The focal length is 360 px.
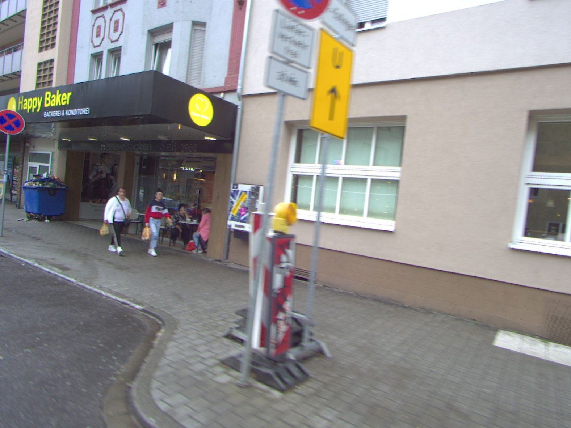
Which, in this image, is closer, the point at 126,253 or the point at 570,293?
the point at 570,293

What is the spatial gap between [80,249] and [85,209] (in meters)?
6.74

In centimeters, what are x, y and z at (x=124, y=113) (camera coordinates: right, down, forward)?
(-321, -194, 744)

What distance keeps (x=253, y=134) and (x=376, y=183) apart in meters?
3.14

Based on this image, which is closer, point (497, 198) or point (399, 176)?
point (497, 198)

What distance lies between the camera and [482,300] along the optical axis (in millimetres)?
5462

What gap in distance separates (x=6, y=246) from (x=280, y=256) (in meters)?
8.44

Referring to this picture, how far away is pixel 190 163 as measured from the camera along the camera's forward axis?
37.8 feet

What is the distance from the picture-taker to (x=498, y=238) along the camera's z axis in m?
5.37

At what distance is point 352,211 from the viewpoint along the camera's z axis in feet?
24.4

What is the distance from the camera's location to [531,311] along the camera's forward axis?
506 centimetres

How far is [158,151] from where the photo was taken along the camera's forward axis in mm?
10728

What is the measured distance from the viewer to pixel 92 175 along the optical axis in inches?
595

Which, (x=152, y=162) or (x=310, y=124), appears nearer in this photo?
(x=310, y=124)

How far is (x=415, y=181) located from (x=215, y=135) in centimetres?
468

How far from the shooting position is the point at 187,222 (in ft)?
33.9

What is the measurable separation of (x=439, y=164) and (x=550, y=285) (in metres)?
2.43

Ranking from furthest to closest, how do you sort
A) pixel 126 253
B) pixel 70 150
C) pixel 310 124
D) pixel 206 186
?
pixel 206 186 > pixel 70 150 > pixel 126 253 > pixel 310 124

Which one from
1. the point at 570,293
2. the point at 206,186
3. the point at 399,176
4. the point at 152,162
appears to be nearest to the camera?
the point at 570,293

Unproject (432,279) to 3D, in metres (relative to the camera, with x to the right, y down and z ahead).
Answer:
(2.51, 1.07, 5.92)

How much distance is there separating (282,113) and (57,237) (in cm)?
1016

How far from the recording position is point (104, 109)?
796 centimetres

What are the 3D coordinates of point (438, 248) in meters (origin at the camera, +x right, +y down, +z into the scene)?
(2.59, 0.57, 5.88)
